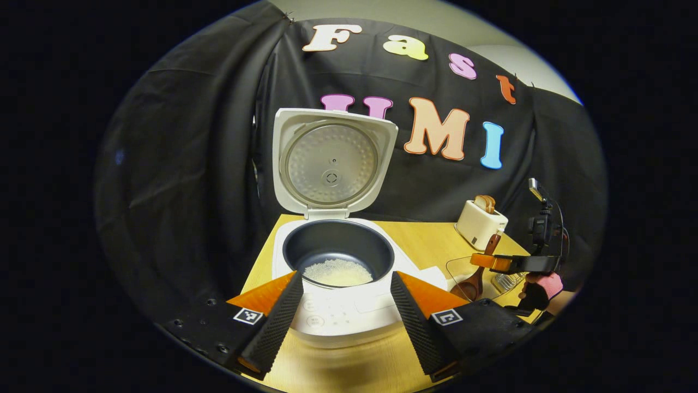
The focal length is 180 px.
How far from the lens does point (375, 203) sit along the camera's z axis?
0.772 meters

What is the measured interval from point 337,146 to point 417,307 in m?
0.293

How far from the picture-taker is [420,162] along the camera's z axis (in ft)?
2.287

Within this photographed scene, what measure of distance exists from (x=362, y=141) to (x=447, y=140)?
56.8cm

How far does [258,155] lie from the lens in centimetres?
62.6

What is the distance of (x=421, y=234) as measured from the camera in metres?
0.613

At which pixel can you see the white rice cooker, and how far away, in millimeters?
[338,305], 141 millimeters

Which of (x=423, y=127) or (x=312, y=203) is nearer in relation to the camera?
(x=312, y=203)

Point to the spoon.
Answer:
(473, 281)

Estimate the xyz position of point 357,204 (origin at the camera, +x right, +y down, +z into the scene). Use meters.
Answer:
(0.020, 0.009, 0.382)

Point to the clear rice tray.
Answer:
(458, 265)

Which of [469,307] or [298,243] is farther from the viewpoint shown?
[298,243]

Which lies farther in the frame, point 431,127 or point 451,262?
point 431,127

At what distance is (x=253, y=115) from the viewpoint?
0.541 metres

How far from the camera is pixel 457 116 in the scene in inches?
23.17

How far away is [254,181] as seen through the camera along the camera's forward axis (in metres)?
0.650

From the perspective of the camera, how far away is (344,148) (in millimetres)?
305

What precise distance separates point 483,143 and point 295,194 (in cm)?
89.2

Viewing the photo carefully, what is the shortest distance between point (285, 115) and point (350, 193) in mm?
217

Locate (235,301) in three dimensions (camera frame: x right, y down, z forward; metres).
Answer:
(-0.072, 0.073, 0.075)
